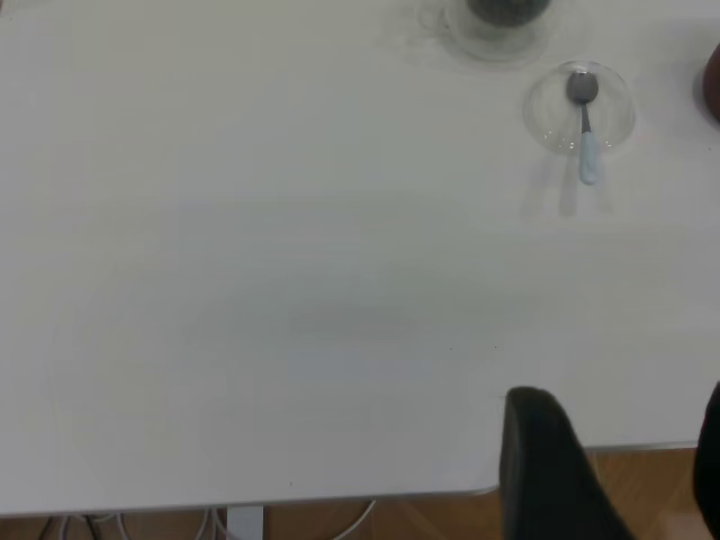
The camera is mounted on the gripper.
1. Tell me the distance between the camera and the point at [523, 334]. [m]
0.494
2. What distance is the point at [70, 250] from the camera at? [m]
0.523
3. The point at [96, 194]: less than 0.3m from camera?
nope
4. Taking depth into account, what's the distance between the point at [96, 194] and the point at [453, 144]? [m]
0.287
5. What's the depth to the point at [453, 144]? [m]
0.564
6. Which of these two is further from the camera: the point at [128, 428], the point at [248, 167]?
point at [248, 167]
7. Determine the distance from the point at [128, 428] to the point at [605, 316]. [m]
0.342
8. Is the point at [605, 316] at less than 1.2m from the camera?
yep
